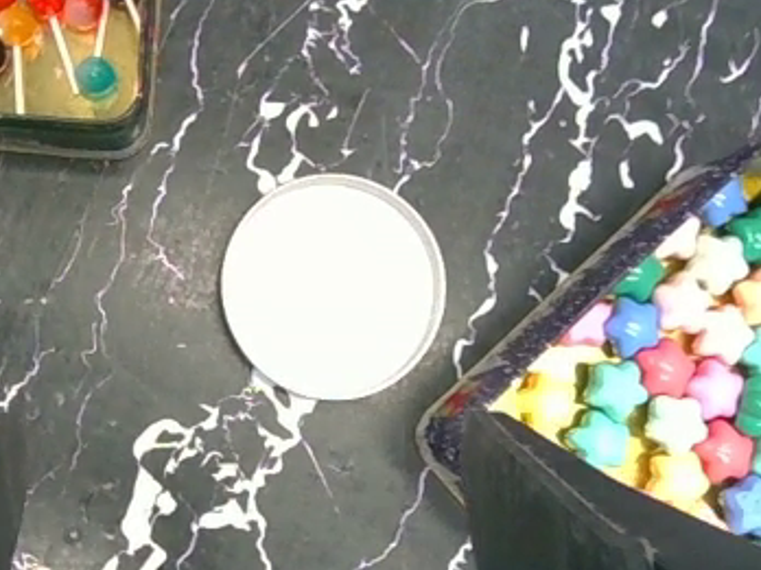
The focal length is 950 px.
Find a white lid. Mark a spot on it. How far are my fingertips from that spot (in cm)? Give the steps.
Where the fingertips would meet: pixel (243, 430), depth ≈ 14.9 cm
White lid: pixel (333, 276), depth ≈ 36.8 cm
Forward = object depth - fingertip depth = 36.8 - 14.9 = 21.9 cm
Right of the fingertips ≈ 3.2 cm
Down from the fingertips ≈ -3.2 cm
Total distance = √(forward² + right² + down²) = √(21.9² + 3.2² + (-3.2)²) = 22.4 cm
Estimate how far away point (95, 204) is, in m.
0.362
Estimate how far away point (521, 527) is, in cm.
11.7
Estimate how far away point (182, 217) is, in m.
0.365
